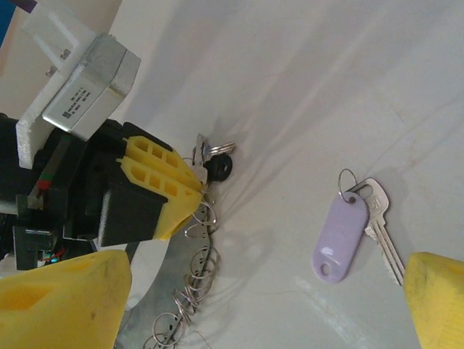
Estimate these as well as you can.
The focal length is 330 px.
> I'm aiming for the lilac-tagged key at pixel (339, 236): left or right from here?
Right.
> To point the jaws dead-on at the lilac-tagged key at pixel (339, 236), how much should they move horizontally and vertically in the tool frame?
Right: 3.8 cm, down: 4.4 cm.
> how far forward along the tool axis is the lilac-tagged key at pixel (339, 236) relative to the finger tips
6.3 cm.
